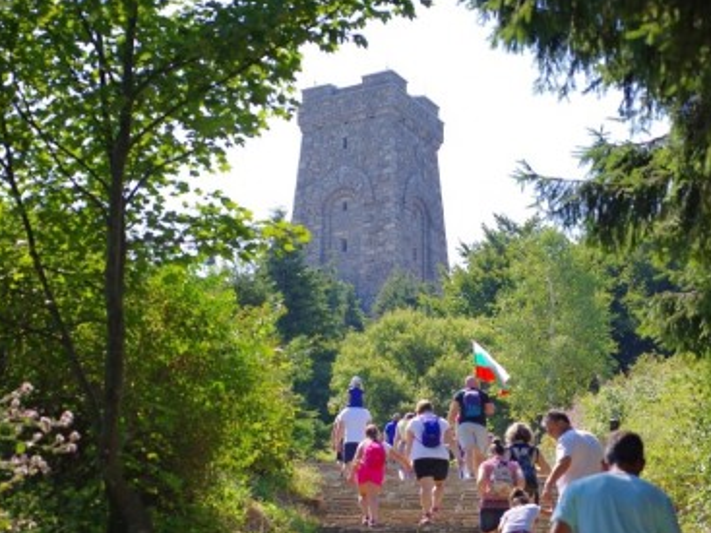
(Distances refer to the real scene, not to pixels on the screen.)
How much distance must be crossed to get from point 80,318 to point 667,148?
4803mm

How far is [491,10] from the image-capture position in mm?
6553

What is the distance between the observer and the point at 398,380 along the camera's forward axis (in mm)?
42849

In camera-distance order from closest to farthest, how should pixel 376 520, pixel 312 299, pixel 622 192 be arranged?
pixel 622 192 < pixel 376 520 < pixel 312 299

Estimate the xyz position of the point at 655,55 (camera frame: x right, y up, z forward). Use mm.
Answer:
(1382, 971, 5826)

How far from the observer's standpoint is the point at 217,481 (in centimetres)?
1127

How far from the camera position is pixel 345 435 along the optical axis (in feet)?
57.2

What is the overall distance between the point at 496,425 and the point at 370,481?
25166 mm

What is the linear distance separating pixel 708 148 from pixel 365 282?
6755 centimetres

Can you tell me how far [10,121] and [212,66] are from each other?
5.30ft

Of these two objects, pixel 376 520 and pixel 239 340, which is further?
pixel 376 520

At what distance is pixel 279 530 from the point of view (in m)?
13.6

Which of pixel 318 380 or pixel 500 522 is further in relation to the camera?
pixel 318 380

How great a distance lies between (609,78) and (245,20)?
2.88 m

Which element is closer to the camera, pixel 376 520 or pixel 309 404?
pixel 376 520

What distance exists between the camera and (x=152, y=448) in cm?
1053

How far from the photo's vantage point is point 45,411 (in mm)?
10350

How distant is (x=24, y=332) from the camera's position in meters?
9.86

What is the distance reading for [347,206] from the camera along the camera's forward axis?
75482 mm

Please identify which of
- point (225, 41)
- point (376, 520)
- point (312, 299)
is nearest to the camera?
point (225, 41)

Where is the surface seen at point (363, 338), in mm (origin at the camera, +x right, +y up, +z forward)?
(290, -2671, 47004)

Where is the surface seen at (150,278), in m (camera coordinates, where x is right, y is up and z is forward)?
(-1.73, -0.10, 10.67)

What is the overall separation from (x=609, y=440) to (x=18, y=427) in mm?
3043
